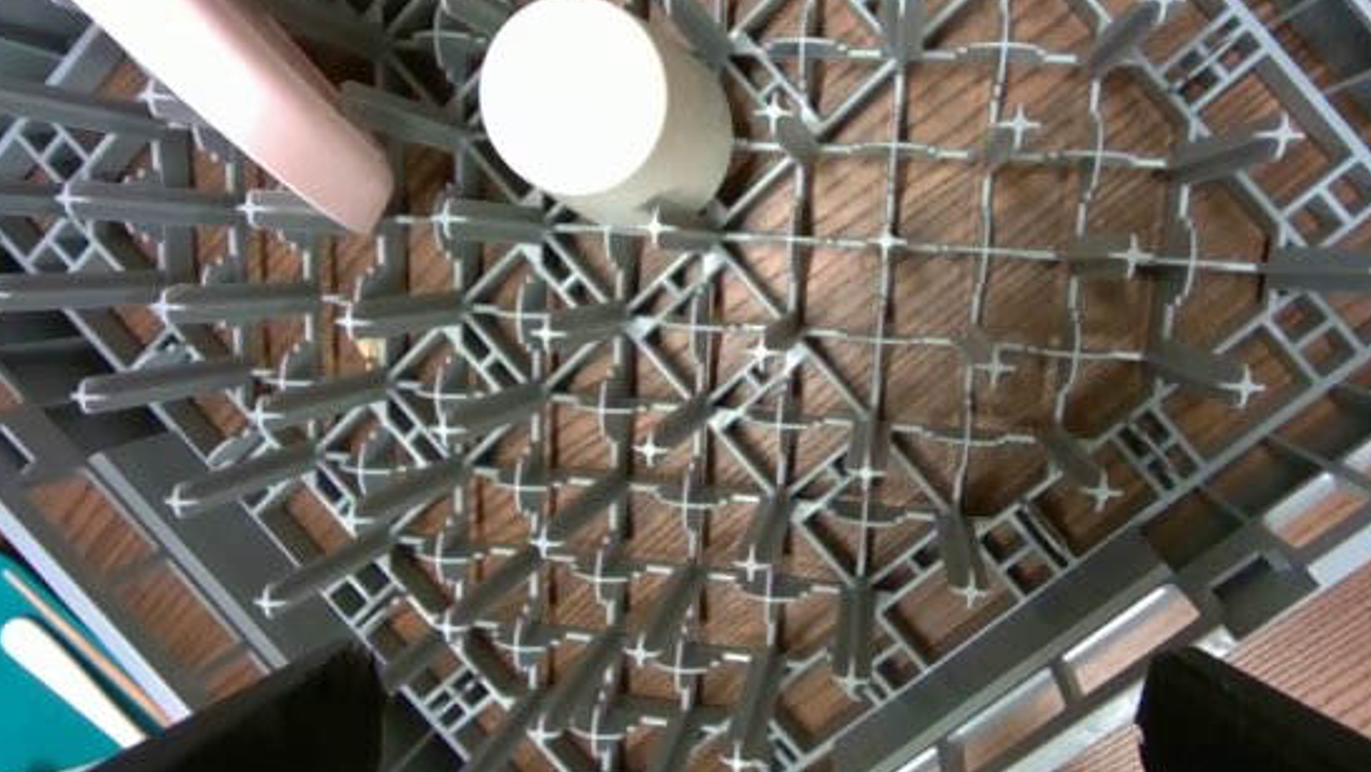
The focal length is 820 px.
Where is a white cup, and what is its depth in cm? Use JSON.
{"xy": [607, 121], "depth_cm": 23.9}
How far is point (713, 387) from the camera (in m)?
0.356
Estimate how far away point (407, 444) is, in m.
0.375
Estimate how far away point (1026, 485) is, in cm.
34.0
